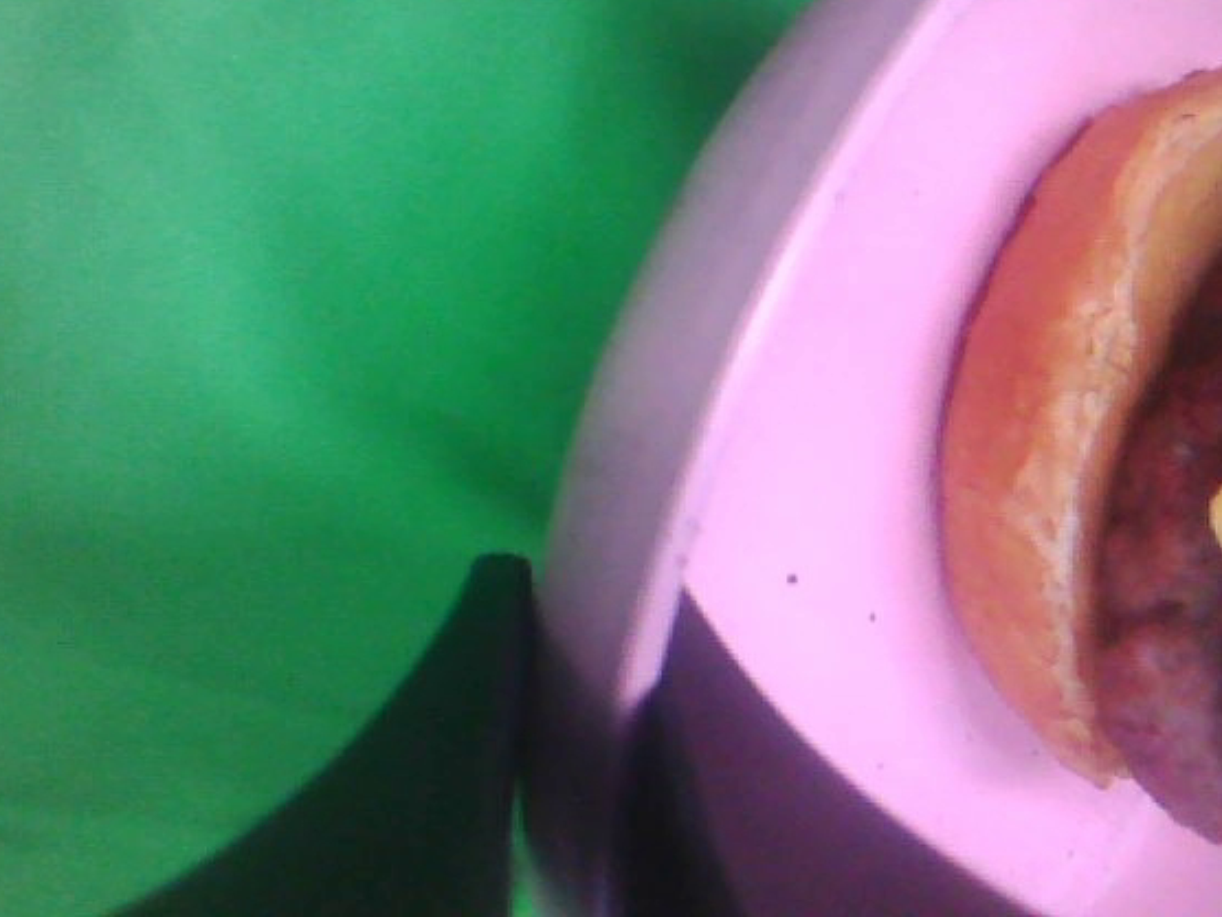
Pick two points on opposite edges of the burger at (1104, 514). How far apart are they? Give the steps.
Real size ~ 9.0 cm
Opposite edges: (1104, 111), (1104, 781)
Size in pixels = 781 - 111 = 670 px
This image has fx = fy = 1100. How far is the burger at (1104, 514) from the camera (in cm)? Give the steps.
Depth = focal length * real size / size in pixels = 1100 * 9.0 / 670 = 14.8 cm
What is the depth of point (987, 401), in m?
0.147
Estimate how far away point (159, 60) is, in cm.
16.9
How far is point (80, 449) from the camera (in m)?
0.176
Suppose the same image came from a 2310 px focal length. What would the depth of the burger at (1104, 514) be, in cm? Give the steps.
Depth = focal length * real size / size in pixels = 2310 * 9.0 / 670 = 31.0 cm
